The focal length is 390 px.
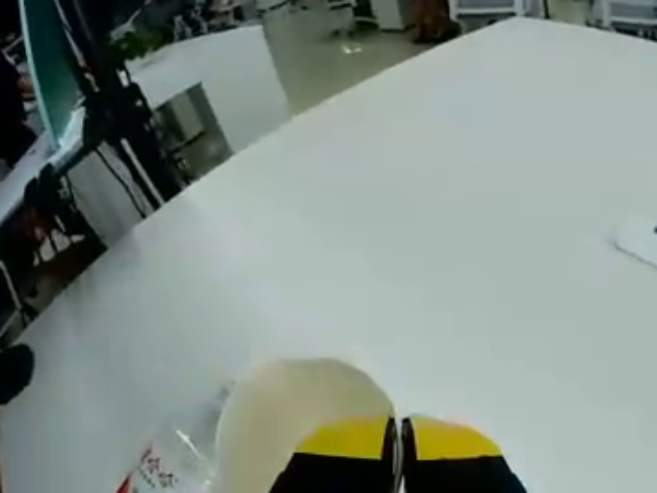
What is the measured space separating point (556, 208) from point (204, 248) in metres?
0.329

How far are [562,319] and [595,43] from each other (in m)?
0.623

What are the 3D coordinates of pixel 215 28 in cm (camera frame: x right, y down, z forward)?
(-172.5, -305.9, 473.5)

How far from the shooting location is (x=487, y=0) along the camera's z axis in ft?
6.728

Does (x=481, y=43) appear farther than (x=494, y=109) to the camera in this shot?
Yes

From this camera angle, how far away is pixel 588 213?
25.4 centimetres

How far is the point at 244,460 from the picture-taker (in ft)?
0.389

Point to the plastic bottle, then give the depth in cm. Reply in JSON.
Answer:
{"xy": [158, 486], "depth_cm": 15.3}

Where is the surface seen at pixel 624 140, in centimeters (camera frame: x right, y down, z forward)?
(29.8, -11.3, 30.1)

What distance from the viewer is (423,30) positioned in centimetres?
305.5

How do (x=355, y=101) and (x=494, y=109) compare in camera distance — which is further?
(x=355, y=101)

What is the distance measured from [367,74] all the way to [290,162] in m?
2.775

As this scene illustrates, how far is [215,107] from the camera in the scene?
183.1 cm

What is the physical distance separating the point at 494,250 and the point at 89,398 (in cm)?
36.9

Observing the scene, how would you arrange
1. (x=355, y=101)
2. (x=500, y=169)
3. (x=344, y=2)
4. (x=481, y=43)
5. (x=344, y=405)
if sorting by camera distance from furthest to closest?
(x=344, y=2) → (x=481, y=43) → (x=355, y=101) → (x=500, y=169) → (x=344, y=405)

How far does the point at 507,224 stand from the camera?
10.86 inches

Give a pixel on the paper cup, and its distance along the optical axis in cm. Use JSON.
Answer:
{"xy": [294, 418], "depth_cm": 13.1}

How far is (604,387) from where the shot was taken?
16.4cm

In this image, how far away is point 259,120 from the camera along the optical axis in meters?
1.999
